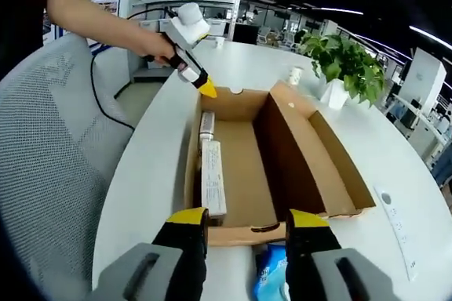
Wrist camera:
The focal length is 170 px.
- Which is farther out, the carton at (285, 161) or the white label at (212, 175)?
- Probably the carton.
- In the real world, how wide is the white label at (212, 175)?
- Looks like 25 mm.
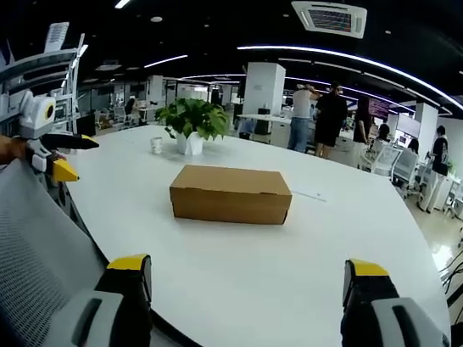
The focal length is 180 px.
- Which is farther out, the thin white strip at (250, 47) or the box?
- Probably the thin white strip.
